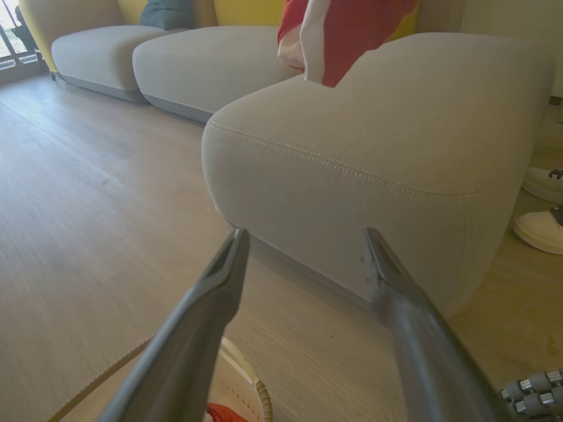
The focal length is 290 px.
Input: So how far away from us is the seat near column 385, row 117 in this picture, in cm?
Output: approx. 43.1 centimeters
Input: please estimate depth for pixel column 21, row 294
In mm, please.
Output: approx. 731 millimeters
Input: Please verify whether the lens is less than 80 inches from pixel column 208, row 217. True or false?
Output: true
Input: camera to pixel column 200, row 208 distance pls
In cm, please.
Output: approx. 91.3 centimeters
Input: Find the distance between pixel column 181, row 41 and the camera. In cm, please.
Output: approx. 127.8 centimeters
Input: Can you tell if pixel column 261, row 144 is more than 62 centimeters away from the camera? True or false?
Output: false
